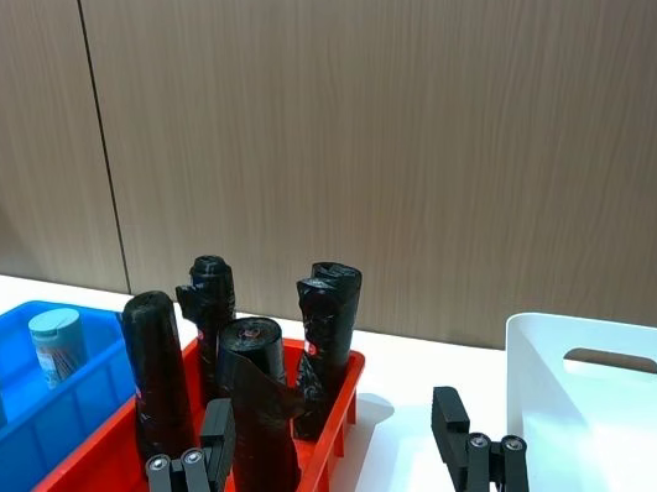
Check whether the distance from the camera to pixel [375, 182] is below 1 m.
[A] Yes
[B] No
A
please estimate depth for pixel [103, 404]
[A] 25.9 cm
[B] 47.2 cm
B
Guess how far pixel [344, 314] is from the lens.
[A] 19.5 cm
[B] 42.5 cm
B
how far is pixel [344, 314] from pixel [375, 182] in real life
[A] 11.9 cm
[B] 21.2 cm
B
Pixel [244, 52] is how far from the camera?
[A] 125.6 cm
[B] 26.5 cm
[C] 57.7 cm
C
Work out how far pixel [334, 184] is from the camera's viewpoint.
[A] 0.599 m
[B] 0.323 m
A
